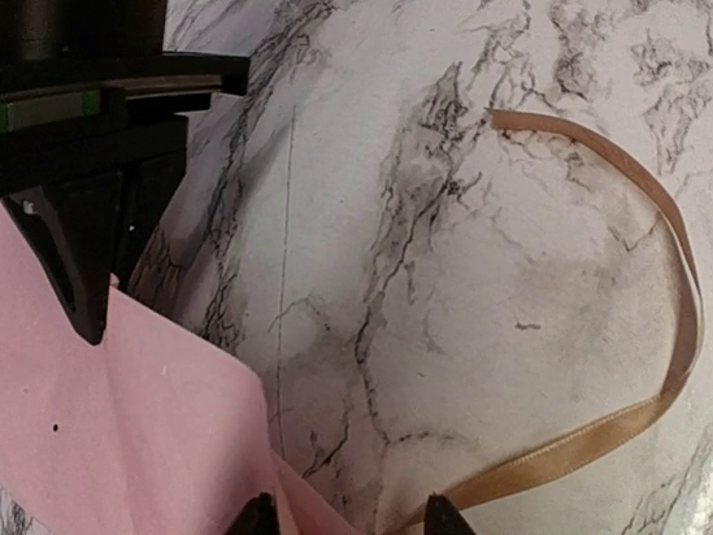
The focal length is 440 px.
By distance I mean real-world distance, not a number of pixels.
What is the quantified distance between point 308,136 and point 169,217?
95 mm

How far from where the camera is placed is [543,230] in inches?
5.38

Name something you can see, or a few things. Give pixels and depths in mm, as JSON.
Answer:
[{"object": "tan ribbon", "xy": [685, 295], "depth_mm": 108}]

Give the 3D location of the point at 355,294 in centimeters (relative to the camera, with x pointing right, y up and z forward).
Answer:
(0.0, -1.0, 16.1)

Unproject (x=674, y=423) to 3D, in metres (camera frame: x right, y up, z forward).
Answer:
(0.091, -0.043, 0.097)

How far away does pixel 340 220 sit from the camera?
17.6 centimetres

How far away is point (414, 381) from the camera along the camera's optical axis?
0.454ft

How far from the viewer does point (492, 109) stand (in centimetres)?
16.2

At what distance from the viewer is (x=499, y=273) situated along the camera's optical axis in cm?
13.9

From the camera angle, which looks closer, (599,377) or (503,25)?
(599,377)

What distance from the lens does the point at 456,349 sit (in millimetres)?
136

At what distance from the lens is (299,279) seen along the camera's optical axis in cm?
17.5

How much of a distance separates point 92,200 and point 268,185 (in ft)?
0.38

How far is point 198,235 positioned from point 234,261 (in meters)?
0.04

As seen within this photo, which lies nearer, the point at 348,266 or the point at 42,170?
the point at 42,170

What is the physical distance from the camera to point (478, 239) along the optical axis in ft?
0.48

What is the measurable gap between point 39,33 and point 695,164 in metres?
0.19

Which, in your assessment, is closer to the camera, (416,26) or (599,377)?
(599,377)
